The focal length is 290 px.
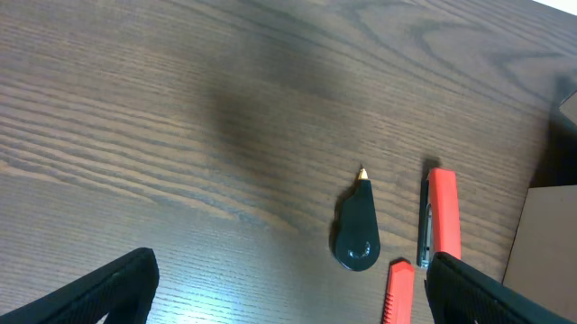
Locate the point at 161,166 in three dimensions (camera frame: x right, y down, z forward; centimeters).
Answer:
(-12.2, 0.4, 27.7)

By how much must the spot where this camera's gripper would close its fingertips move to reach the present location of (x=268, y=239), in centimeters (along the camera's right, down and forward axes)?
(-2.1, 4.1, 18.7)

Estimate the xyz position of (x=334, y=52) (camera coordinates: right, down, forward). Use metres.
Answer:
(0.048, -0.123, 0.325)

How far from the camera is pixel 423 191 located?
1.037 ft

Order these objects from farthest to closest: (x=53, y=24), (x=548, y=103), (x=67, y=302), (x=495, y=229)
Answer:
(x=548, y=103) → (x=495, y=229) → (x=53, y=24) → (x=67, y=302)

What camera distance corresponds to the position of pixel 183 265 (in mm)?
267

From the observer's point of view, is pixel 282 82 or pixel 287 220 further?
pixel 282 82

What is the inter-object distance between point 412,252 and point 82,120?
0.350 metres

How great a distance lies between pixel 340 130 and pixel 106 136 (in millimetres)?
229

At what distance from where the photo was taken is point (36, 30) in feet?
0.913

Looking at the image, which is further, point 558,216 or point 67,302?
point 558,216

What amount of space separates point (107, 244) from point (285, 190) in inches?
6.61

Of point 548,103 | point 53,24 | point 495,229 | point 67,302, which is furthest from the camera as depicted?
point 548,103

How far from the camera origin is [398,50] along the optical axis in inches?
13.36

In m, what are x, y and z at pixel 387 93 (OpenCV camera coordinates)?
(0.108, -0.078, 0.328)

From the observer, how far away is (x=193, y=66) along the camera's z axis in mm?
297

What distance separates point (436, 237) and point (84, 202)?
32.8 centimetres

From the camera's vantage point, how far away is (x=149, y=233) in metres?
0.266

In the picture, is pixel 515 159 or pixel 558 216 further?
pixel 515 159

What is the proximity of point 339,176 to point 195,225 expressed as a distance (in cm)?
15.0

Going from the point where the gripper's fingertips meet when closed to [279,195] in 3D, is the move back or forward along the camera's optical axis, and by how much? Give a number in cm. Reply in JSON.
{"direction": "forward", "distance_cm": 19.5}

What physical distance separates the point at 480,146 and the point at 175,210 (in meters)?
0.341

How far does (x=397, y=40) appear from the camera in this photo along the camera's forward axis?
342mm

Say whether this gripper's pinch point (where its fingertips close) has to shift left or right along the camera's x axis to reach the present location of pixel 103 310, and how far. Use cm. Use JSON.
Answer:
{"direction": "left", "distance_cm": 4.5}

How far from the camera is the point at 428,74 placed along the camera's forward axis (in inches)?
13.42

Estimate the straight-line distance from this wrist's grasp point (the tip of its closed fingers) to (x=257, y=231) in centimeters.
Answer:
19.2

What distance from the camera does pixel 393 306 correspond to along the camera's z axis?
0.283 metres
